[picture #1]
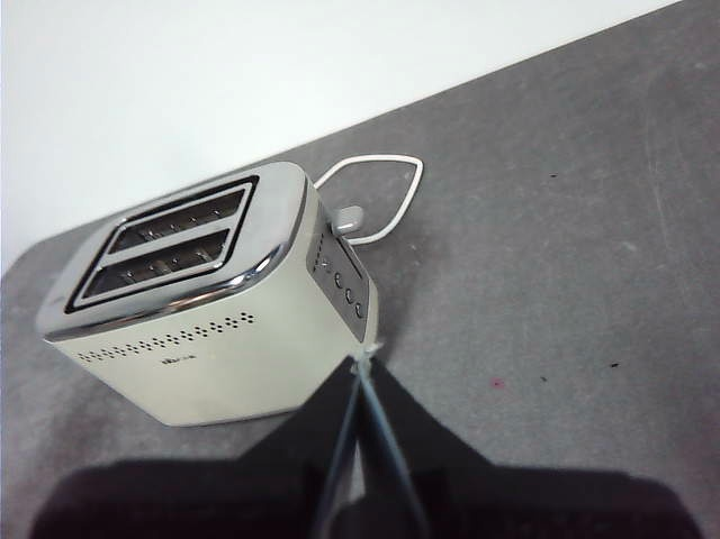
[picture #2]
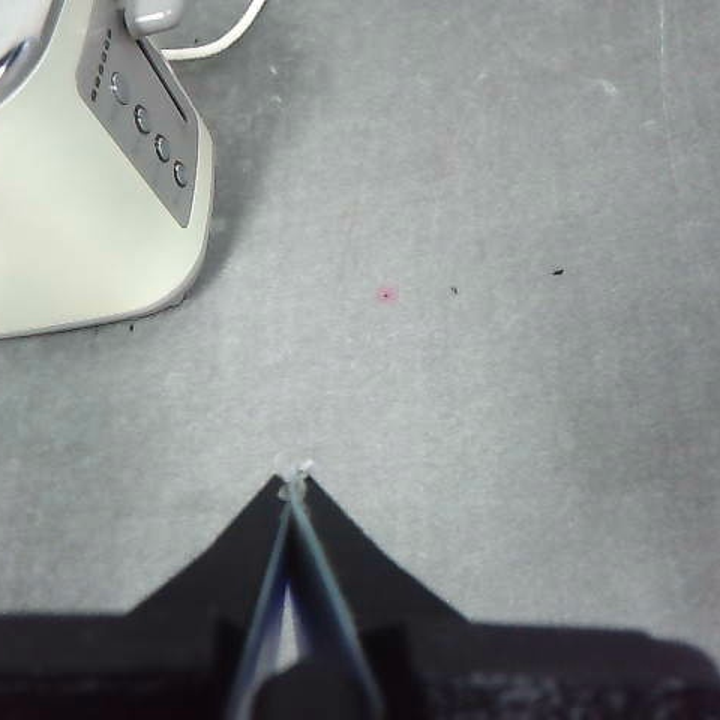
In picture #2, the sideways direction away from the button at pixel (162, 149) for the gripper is right.
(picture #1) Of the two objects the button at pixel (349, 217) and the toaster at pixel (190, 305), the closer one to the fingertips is the toaster.
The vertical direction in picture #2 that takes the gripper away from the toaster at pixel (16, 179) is down.
